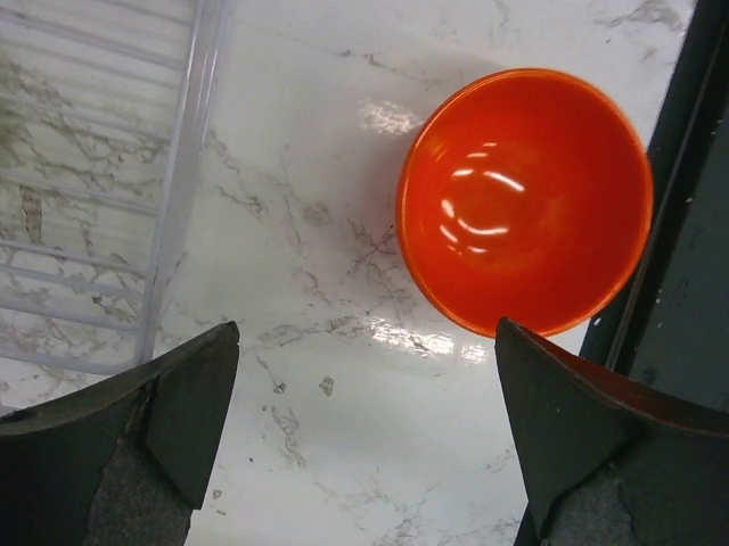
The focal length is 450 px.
Suppose the orange bowl at column 525, row 192 moved straight down the image without any sideways drift. Would it end up in the left half of the frame?
[A] yes [B] no

[B] no

Which edge of the photo, left or right, is the rack at column 107, row 80 nearer to?
[A] left [B] right

[A] left

